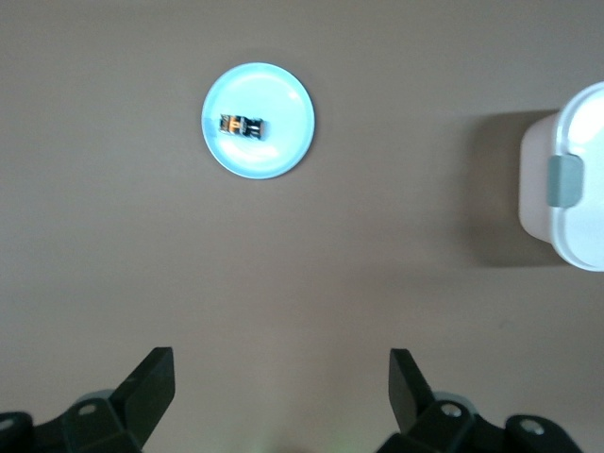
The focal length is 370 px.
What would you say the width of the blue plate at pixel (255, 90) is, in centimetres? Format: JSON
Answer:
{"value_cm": 18.6}
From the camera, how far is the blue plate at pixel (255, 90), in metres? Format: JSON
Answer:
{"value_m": 0.603}
